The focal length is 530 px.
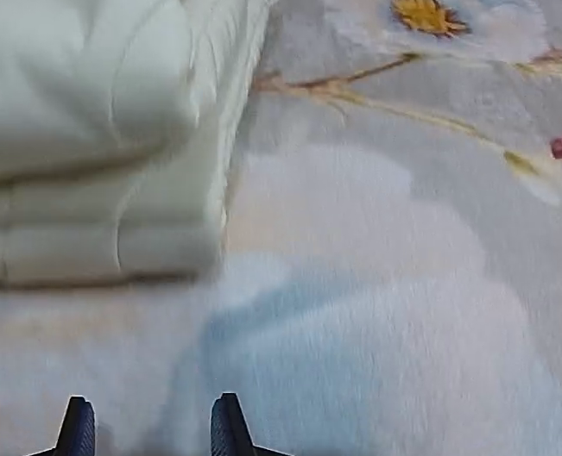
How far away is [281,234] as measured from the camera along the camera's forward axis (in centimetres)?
18.9

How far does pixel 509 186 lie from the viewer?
0.703 ft

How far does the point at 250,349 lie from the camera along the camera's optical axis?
0.153m

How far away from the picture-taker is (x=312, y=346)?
6.09 inches

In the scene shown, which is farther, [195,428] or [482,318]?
[482,318]

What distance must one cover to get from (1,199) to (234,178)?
92 millimetres

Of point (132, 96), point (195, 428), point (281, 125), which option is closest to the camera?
point (132, 96)

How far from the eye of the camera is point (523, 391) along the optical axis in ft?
0.475

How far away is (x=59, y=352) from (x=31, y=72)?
3.38 inches

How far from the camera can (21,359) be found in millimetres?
146

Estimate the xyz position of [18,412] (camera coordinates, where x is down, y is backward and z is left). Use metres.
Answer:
(0.053, -0.133, 0.074)

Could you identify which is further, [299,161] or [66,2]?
[299,161]

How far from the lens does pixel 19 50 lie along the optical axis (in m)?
0.106

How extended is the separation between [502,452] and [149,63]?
13.3 cm

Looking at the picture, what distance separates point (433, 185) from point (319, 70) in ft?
0.340

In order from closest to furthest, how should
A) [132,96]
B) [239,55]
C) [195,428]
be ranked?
[132,96], [195,428], [239,55]

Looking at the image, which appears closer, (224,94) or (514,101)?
(224,94)

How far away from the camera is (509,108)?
261 mm

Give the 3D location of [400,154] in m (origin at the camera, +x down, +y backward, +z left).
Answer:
(-0.032, -0.227, -0.053)

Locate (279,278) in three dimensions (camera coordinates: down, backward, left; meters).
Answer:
(0.016, -0.173, 0.000)

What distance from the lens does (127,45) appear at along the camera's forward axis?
0.349 feet
